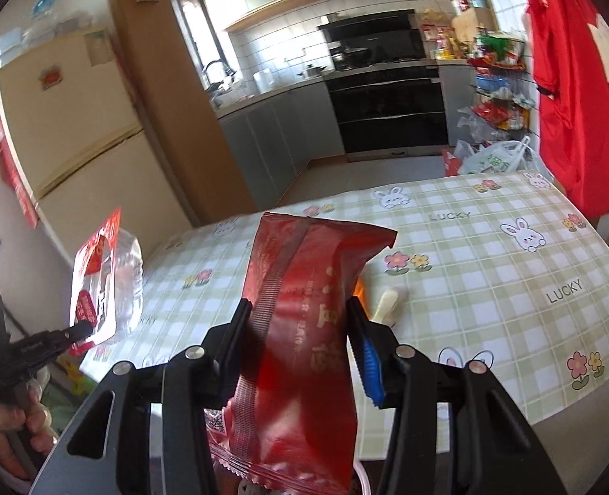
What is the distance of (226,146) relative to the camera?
104.6 centimetres

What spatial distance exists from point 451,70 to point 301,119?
4.289ft

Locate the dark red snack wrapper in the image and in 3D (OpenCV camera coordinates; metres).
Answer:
[311,259], at (0.003, 0.005, 0.118)

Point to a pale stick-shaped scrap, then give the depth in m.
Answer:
(387, 304), 0.338 m

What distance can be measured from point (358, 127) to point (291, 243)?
2.043 meters

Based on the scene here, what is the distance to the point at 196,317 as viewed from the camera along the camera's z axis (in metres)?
0.440

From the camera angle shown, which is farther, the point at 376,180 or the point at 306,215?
the point at 376,180

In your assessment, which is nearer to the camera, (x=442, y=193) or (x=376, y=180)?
(x=442, y=193)

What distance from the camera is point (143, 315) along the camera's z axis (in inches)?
19.30

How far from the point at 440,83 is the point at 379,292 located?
6.095ft

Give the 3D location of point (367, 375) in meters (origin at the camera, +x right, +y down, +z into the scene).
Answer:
(0.022, 0.045, 0.078)

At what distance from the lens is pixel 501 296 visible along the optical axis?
280 millimetres

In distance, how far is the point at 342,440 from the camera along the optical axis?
0.074 meters

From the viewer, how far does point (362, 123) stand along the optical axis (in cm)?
183.3

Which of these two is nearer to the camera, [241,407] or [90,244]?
[241,407]

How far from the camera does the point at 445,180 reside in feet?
1.837

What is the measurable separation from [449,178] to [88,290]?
0.754m

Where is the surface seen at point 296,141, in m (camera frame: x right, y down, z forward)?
(-0.064, -0.852, 1.911)

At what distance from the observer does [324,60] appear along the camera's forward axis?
6.449 feet
